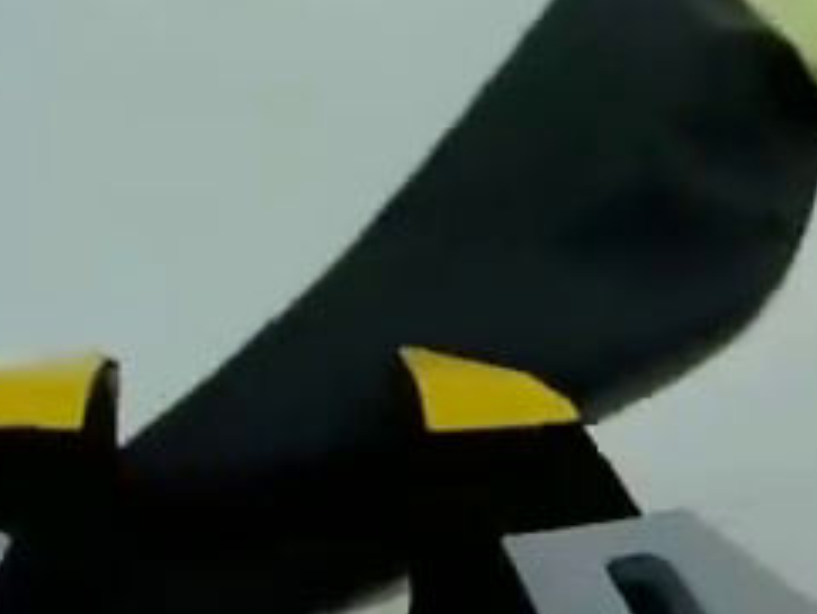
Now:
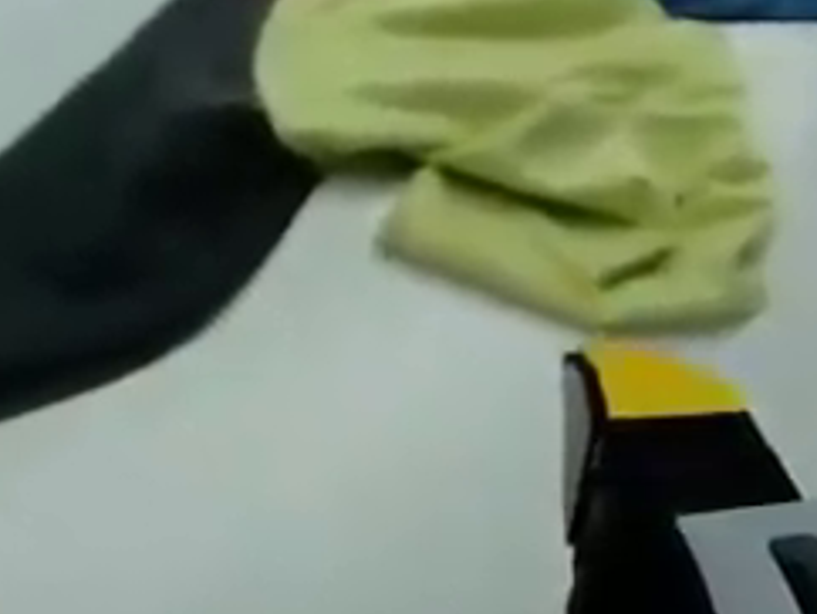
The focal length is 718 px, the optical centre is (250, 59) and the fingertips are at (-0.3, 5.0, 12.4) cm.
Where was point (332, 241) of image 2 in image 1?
out of view
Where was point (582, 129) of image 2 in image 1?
out of view
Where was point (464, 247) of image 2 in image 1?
out of view
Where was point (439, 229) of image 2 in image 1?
out of view
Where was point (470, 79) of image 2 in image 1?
out of view
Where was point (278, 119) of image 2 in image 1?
[804, 53]
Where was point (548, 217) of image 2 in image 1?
out of view
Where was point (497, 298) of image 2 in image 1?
out of view
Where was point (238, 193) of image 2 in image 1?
[766, 135]
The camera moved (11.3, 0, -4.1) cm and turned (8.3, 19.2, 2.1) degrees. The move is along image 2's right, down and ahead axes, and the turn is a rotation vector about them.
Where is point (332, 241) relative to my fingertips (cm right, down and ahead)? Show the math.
Match in image 1: out of view, so can't triangulate
Depth by eye ≈ 26.8 cm
Right of the camera ≈ 3.2 cm
Down from the camera ≈ 7.0 cm
Offset = (right, down, depth) - fingertips = (3.2, 7.0, 26.8) - (-0.3, 5.0, 12.4) = (3.5, 2.0, 14.4) cm
Between the fingers? no
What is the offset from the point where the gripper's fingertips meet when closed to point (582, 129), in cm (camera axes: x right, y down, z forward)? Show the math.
Match in image 1: out of view, so can't triangulate
Depth by eye ≈ 28.2 cm
Right of the camera ≈ 14.2 cm
Down from the camera ≈ 3.0 cm
Offset = (right, down, depth) - fingertips = (14.2, 3.0, 28.2) - (-0.3, 5.0, 12.4) = (14.5, -2.0, 15.8) cm
Between the fingers? no
